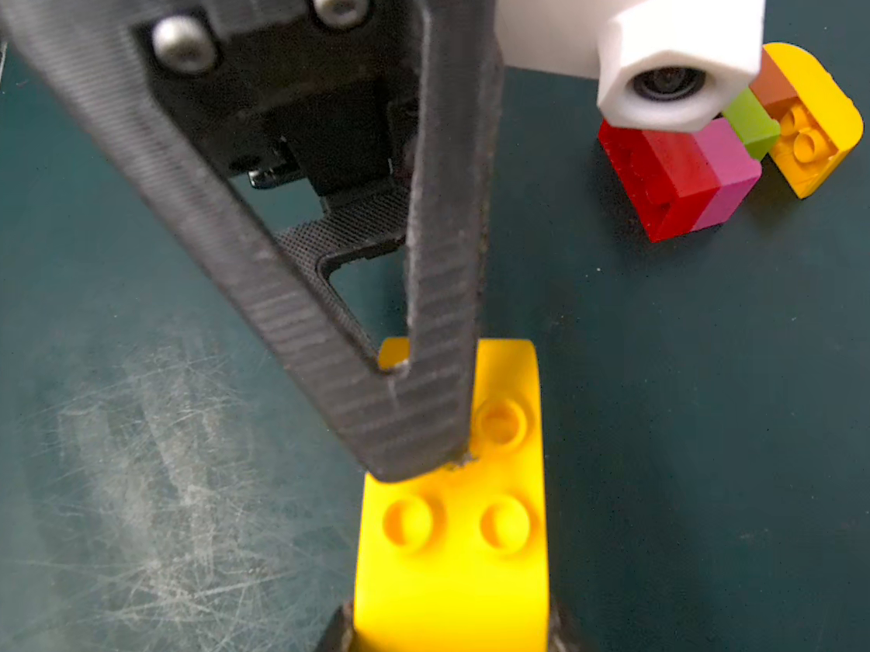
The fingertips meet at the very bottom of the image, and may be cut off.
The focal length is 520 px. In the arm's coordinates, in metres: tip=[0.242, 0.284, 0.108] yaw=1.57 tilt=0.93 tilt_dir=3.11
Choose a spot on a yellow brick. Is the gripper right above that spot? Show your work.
Yellow brick: at (453, 556)
Where the gripper would land: (436, 639)
Gap right in the picture: about 0.003 m
Gap up in the picture: about 0.011 m
Picture right, in the arm's axes = (cos(yaw), sin(yaw)) = (cos(1.57), sin(1.57)) = (0.001, 1.000)
Picture up, in the arm's axes = (-sin(yaw), cos(yaw)) = (-1.000, 0.001)
Move = gap right * picture right + gap up * picture up = 0.003 * (0.001, 1.000) + 0.011 * (-1.000, 0.001) = (-0.011, 0.003) m
Target = tip + move = (0.242, 0.284) + (-0.011, 0.003) = (0.231, 0.287) m
Distance to move = sqrt((-0.011)^2 + 0.003^2) = 0.011 m
Lined up (within 0.02 m)? 0.011 < 0.02, so yes
